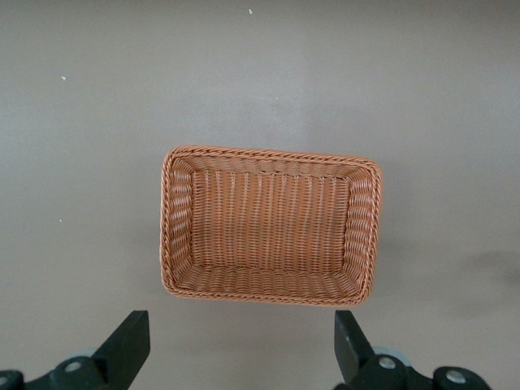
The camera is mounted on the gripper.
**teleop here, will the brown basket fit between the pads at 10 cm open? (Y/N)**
N

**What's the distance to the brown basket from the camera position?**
55.4 cm

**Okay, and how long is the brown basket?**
33.9 cm

